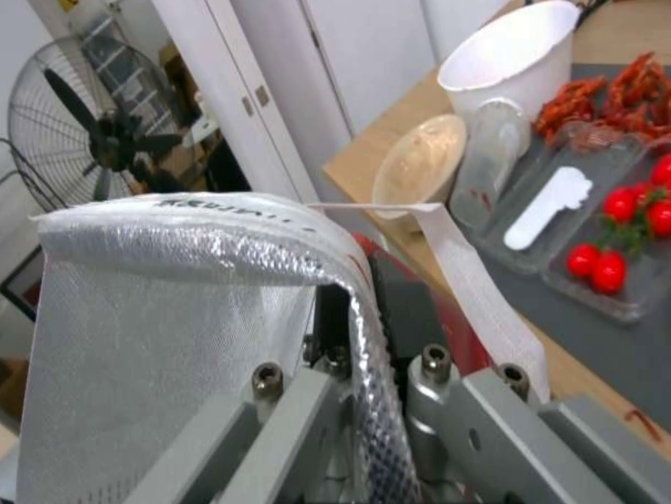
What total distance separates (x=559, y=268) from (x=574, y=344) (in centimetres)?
7.3

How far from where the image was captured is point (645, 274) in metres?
0.344

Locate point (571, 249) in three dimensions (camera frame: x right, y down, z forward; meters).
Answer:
(0.263, -0.002, 0.394)

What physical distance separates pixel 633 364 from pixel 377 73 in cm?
114.2

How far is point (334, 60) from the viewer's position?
1.236 m

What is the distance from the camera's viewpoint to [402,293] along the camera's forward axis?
4.86 inches

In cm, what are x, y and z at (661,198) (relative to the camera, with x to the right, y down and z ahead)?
(33.0, -4.1, 35.8)

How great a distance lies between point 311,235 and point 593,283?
1.188ft

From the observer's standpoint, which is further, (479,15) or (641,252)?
(479,15)

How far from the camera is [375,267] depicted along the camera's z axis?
0.441ft

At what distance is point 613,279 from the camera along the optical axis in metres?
0.343

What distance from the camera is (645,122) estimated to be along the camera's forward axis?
0.446 meters

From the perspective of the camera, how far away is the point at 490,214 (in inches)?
18.65

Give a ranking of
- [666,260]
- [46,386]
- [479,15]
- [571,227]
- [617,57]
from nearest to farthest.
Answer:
1. [46,386]
2. [666,260]
3. [571,227]
4. [617,57]
5. [479,15]

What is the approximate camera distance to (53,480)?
6.42 inches

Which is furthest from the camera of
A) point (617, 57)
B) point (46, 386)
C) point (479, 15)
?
point (479, 15)

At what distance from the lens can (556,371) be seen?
338mm

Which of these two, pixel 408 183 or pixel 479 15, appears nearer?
pixel 408 183

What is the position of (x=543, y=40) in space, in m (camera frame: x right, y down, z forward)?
(0.368, -0.280, 0.629)

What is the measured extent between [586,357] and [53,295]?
16.09 inches

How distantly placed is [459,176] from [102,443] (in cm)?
47.4

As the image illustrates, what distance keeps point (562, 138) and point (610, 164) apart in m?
0.071

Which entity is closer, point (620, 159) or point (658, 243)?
point (658, 243)
